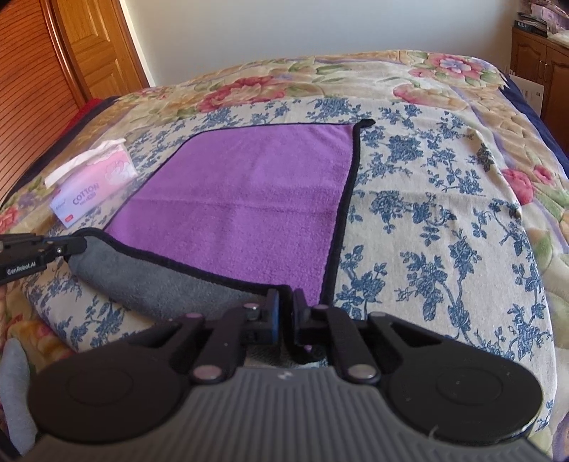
What's the range from the camera to the purple towel at (249, 199) (cm)?
Answer: The scene depth at the purple towel at (249, 199) is 26.0 cm.
The point at (401, 180) is it farther from camera than the pink tissue pack at (92, 186)?
Answer: no
Tell me the distance between the camera and the point at (154, 148). I need it in cm.
Answer: Along the camera's viewing axis, the point at (154, 148) is 43.8 cm out.
Distance of the point at (346, 307) from the lens (cm)?
Answer: The estimated depth of the point at (346, 307) from the camera is 17.2 cm.
How far away does the point at (328, 214) sit from the point where this was shot (cm)?
Answer: The scene depth at the point at (328, 214) is 22.6 cm.
Relative to the camera, is the point at (196, 247) nearer than the point at (366, 128)?
Answer: yes
At what distance from the camera does the point at (473, 201) appear (cm)?
Answer: The distance from the camera to the point at (473, 201) is 20.2 cm.
